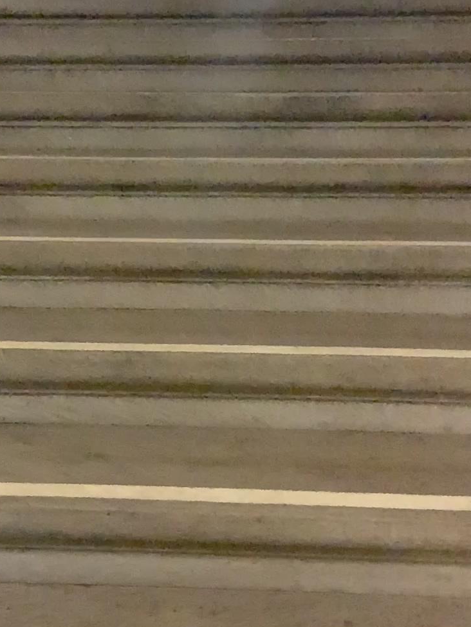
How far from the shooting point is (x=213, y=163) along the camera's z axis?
257 centimetres

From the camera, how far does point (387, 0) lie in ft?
10.7

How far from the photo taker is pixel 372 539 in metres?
1.66

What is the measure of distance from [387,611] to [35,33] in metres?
2.12

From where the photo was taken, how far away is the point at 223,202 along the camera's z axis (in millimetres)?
2439

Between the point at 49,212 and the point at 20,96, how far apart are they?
551 millimetres

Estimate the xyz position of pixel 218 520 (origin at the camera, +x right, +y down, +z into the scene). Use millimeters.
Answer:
(-28, 323, 1640)

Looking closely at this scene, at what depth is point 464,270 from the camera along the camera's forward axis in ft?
7.35

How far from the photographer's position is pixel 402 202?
2445 mm

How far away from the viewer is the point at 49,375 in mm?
1922

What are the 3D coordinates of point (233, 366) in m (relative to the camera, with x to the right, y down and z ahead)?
(0.00, 0.10, 1.94)

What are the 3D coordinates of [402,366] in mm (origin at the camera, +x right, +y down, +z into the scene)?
(307, 96, 1950)

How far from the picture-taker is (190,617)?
1577 mm

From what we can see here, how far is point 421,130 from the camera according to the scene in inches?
105

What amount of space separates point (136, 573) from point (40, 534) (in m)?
0.17
